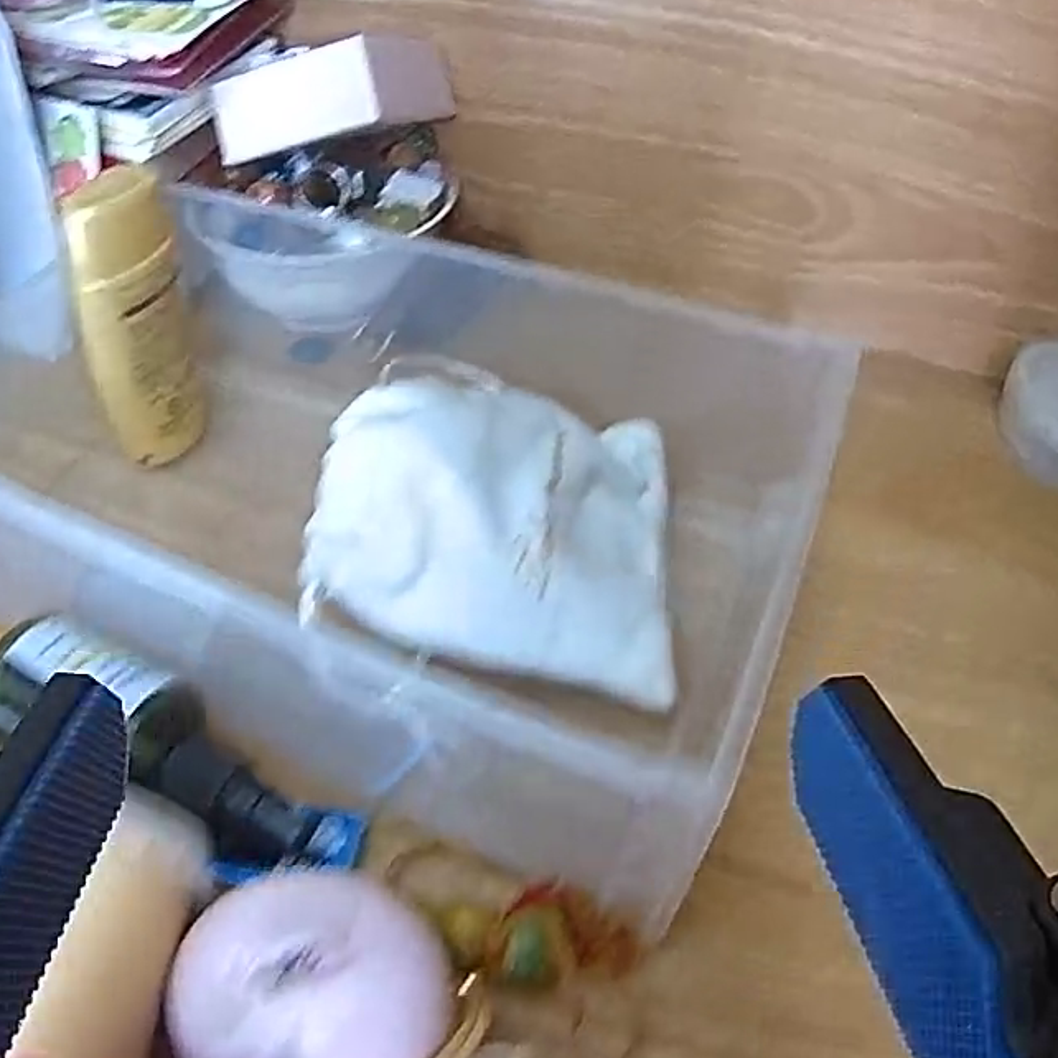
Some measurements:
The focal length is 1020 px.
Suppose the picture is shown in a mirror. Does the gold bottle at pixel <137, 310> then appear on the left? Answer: No.
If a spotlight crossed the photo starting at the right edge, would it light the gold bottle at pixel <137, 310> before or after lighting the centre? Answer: After.
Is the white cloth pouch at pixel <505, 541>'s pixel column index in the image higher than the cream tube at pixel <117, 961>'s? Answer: Yes.
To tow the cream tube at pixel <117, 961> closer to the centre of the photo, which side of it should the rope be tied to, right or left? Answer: Right.
